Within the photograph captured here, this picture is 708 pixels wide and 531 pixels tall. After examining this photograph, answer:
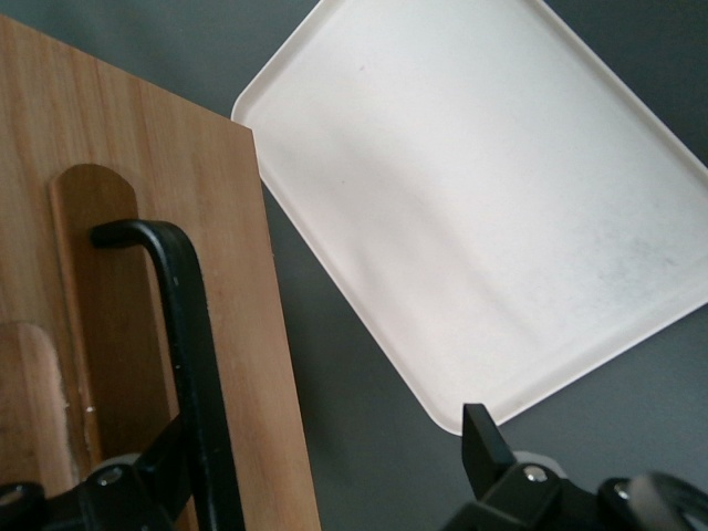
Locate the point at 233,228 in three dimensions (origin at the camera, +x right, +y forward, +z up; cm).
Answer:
(-6.2, 21.0, 1.9)

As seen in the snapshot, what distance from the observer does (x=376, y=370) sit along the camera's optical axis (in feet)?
1.291

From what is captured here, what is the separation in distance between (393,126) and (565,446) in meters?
0.299

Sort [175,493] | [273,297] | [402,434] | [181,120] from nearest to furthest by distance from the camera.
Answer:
1. [175,493]
2. [181,120]
3. [273,297]
4. [402,434]

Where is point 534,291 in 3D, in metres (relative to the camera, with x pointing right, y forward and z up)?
(0.139, 0.336, -0.020)

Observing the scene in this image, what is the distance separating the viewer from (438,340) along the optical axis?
367 mm

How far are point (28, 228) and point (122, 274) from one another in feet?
0.098

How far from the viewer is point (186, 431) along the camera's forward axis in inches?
4.66

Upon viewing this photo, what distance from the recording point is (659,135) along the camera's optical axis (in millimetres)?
295

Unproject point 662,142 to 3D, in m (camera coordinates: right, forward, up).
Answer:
(0.213, 0.296, 0.087)

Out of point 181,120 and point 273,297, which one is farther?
point 273,297

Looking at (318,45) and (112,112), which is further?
(318,45)

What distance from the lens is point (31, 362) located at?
0.121m

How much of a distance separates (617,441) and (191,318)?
33.8cm

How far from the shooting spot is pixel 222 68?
43.6 cm

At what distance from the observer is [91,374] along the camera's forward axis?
0.129 m

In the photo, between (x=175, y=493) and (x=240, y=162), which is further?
(x=240, y=162)

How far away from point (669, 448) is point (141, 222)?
0.375 meters

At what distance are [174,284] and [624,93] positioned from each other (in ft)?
1.069

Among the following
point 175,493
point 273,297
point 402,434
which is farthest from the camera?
point 402,434

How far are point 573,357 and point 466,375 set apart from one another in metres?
0.085

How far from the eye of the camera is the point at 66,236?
0.436 feet

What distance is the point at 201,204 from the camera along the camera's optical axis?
0.194 metres
